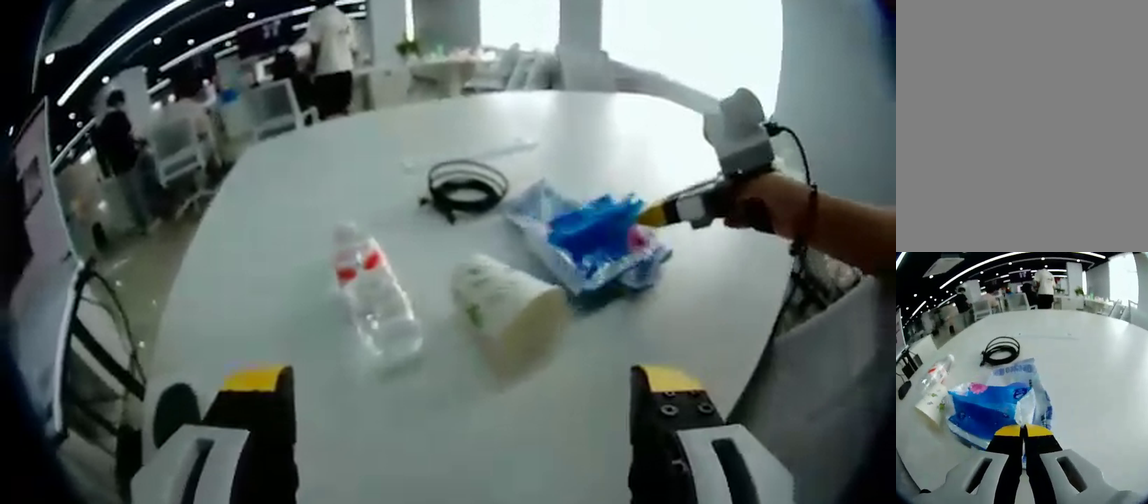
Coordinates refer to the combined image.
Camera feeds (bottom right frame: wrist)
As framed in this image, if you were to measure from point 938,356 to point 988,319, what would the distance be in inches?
20.94

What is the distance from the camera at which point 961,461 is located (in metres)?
0.122

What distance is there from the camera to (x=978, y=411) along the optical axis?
0.131m

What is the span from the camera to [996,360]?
0.278 m

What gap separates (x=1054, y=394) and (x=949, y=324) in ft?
15.767

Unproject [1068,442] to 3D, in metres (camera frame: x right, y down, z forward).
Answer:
(0.067, 0.093, 0.131)

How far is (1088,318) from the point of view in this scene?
53.7cm

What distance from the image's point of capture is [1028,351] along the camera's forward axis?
31.4cm

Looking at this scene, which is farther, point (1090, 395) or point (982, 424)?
point (1090, 395)

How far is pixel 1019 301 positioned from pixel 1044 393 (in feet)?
7.063

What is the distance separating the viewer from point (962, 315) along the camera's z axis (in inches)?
109.69

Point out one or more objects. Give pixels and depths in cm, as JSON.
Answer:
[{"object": "blue plastic packet", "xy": [992, 407], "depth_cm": 12.5}]

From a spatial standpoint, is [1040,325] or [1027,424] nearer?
[1027,424]

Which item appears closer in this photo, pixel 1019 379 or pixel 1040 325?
pixel 1019 379

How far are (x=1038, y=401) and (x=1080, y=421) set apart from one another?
0.079m

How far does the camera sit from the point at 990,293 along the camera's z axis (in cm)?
248.1

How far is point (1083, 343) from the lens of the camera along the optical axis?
0.316m

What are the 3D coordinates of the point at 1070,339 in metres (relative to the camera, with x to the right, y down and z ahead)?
(0.171, -0.136, 0.346)
